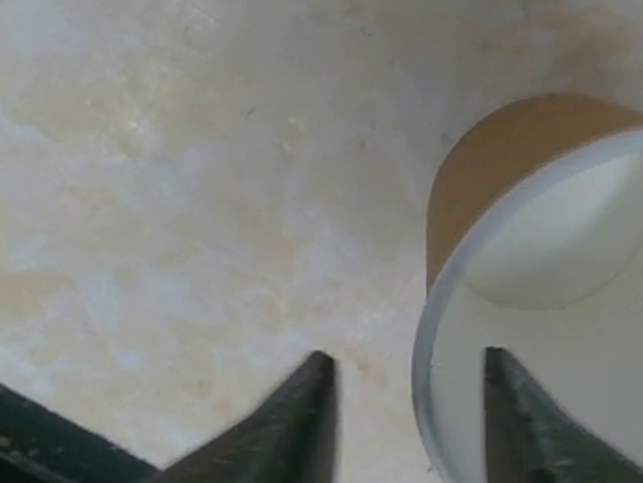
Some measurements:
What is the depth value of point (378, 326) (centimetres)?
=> 23.9 cm.
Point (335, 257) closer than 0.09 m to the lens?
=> Nope.
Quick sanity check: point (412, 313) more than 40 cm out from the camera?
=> Nope.
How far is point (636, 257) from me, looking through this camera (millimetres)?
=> 228 mm.
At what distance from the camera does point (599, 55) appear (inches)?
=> 8.2 in.
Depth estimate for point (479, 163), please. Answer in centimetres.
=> 17.5 cm.
